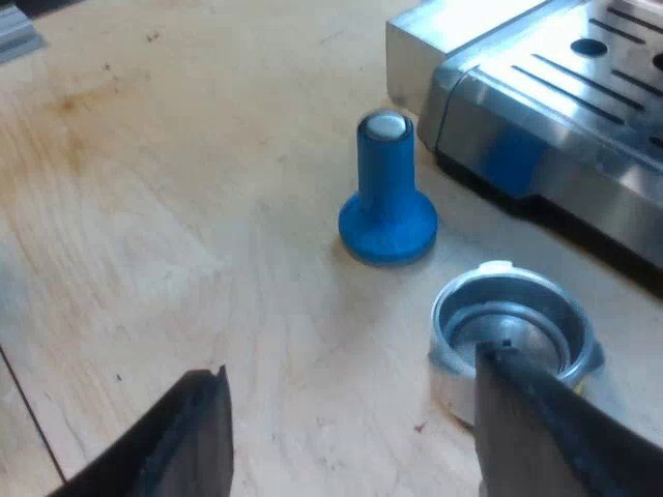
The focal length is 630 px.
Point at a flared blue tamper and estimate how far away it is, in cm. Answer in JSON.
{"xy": [386, 197], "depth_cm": 29.3}
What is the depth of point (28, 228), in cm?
35.3
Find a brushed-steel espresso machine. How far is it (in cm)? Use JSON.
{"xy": [539, 114], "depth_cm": 29.5}
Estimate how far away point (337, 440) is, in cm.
25.6
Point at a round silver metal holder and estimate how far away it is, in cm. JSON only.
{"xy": [514, 321], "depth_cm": 26.4}
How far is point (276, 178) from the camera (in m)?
0.365
